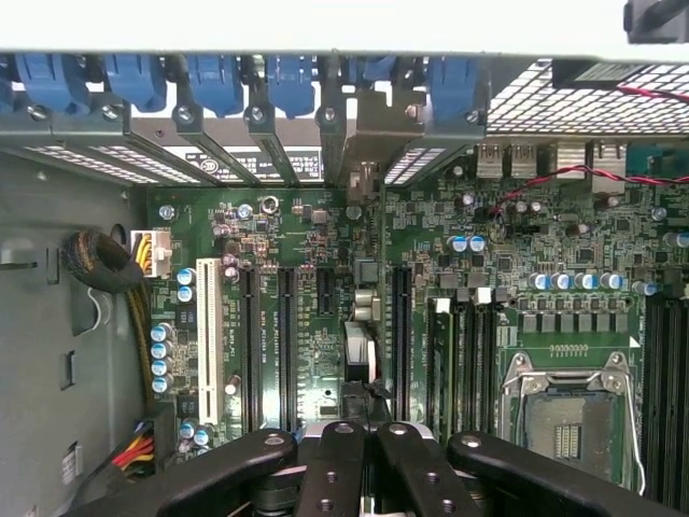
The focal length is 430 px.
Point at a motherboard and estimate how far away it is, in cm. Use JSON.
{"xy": [493, 311], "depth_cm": 22.6}
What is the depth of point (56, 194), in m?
0.162
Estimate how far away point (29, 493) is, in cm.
14.8
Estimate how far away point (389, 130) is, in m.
0.120
